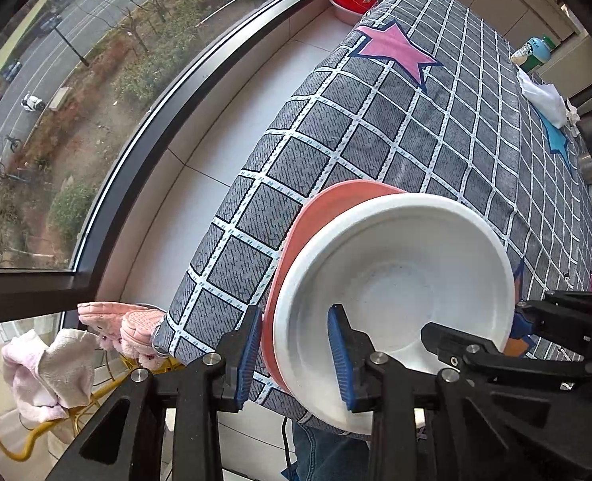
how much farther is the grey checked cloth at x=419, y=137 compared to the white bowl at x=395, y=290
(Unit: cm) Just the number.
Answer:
4.0
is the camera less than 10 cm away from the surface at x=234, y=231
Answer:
No.
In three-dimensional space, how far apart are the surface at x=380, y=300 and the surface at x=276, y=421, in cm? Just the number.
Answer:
74.1
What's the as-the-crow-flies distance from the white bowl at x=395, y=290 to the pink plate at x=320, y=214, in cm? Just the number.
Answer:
6.9
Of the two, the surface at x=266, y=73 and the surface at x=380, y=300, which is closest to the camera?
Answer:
surface at x=380, y=300
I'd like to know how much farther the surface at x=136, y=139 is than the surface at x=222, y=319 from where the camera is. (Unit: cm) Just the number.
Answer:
36.9
